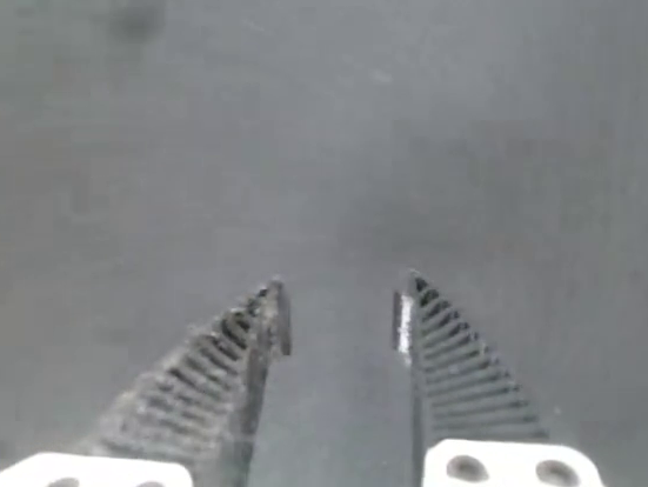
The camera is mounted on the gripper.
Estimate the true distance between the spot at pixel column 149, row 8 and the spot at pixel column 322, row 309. 10.7cm
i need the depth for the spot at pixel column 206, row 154 16.6cm
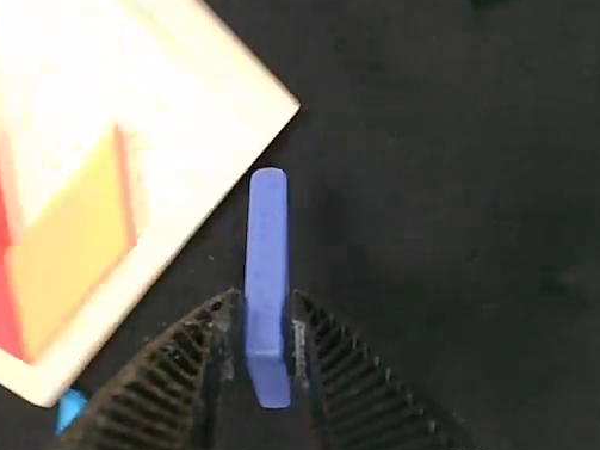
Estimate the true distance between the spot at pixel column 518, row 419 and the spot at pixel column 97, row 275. 16.6cm
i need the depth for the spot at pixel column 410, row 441 8.6cm
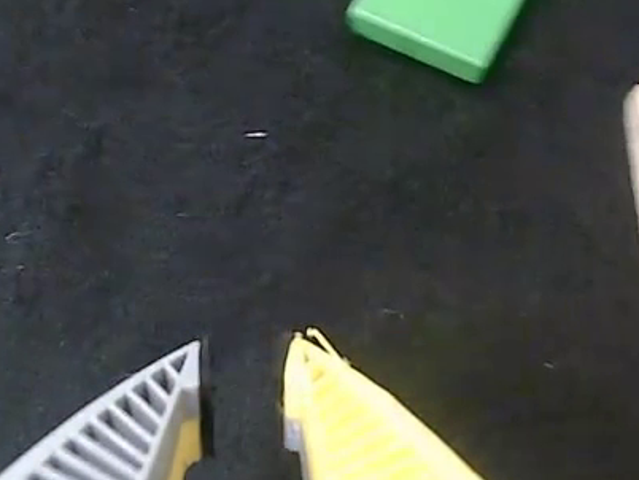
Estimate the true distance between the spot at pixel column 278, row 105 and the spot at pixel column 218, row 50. 2.2cm
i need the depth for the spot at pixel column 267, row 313 16.1cm
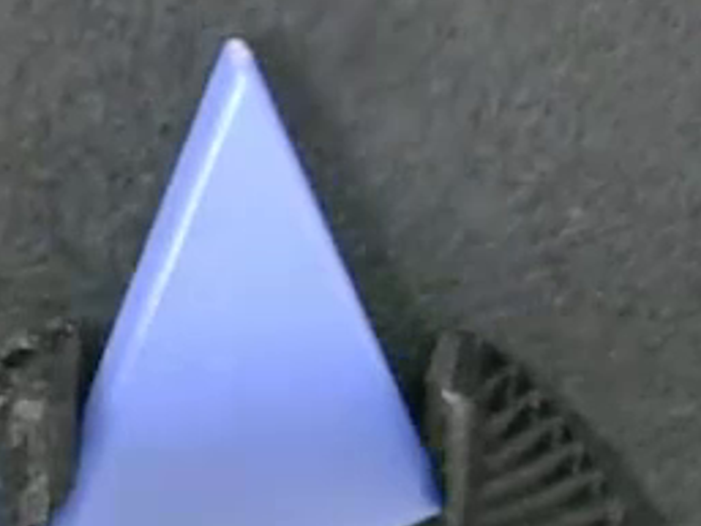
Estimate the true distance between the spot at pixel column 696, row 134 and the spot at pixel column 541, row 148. 1.5cm
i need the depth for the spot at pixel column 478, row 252 12.2cm
